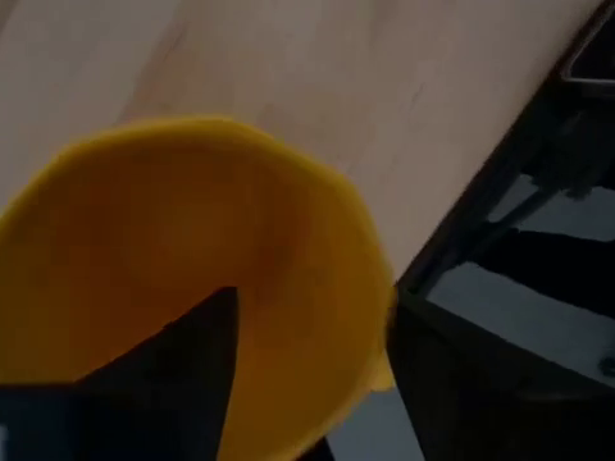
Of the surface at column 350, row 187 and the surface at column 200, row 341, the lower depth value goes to the surface at column 200, row 341.
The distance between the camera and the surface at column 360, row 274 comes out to 0.101 m.
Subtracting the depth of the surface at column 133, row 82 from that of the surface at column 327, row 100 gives 0.025 m.
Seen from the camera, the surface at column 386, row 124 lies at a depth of 0.190 m.
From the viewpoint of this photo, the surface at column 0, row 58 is 0.138 m away.
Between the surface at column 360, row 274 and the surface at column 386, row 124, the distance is 0.108 m.
